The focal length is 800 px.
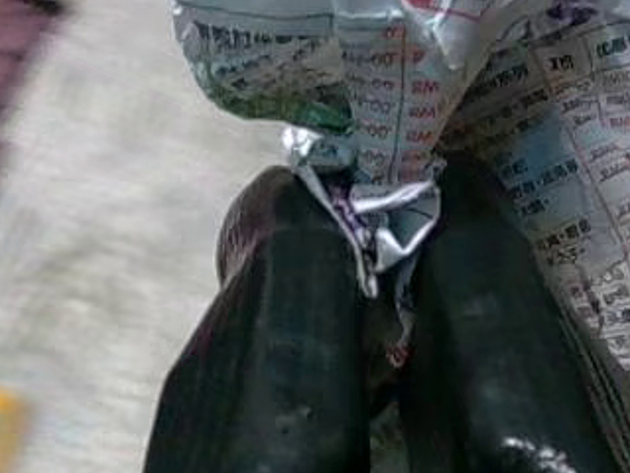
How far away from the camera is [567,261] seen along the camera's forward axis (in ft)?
0.342

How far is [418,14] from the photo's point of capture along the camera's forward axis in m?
0.068

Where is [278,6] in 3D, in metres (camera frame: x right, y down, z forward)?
(-0.003, -0.020, 0.069)

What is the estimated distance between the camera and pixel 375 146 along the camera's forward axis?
7.5 cm

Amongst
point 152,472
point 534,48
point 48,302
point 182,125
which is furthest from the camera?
point 182,125

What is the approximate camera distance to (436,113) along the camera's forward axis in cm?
7.4

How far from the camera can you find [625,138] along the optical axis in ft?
0.335

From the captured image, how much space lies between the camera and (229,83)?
77 millimetres

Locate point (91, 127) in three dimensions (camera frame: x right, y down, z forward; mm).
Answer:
(-212, -103, 751)

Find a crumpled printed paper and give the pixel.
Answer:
(465, 54)

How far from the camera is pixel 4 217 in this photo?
65.0 cm

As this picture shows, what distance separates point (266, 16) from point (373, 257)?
2.4cm

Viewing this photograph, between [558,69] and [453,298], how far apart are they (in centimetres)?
4.5

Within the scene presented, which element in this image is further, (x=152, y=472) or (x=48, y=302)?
(x=48, y=302)

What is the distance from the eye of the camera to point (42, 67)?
827 millimetres

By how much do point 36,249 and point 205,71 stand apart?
0.585 m

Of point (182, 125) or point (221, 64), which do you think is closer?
point (221, 64)

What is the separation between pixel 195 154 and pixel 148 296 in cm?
17.4
